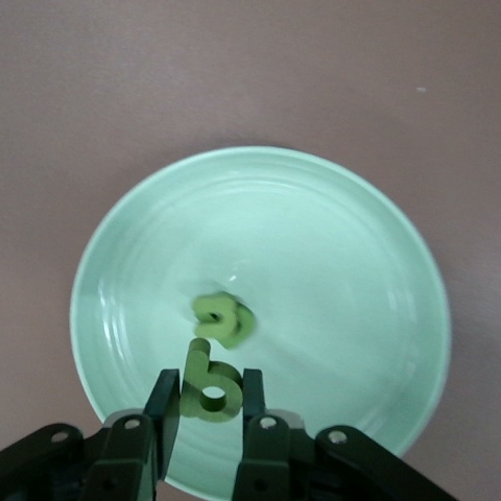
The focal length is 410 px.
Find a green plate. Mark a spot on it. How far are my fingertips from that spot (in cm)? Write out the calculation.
Where the fingertips would meet: at (209, 407), depth ≈ 16.4 cm
Green plate: at (271, 227), depth ≈ 22.5 cm
Forward = object depth − fingertip depth = 22.5 − 16.4 = 6.1 cm
Right of the fingertips ≈ 3.1 cm
Down from the fingertips ≈ -7.8 cm
Distance = √(forward² + right² + down²) = √(6.1² + 3.1² + (-7.8)²) = 10.4 cm
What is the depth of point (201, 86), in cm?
22.1
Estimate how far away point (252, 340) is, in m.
0.24
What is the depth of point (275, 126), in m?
0.22
